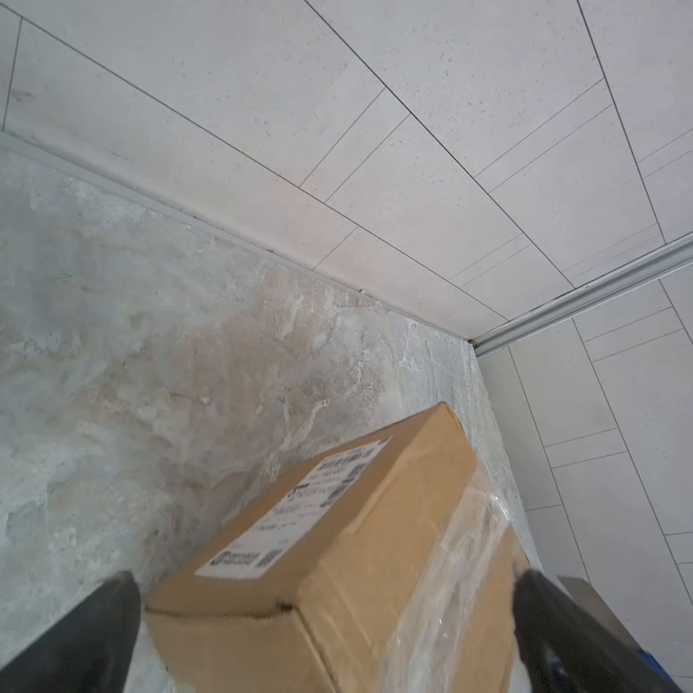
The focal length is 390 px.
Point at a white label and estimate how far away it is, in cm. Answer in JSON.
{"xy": [249, 556], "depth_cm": 20.3}
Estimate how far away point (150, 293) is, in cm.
32.8
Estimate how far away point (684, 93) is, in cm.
37.9
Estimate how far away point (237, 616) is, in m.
0.158
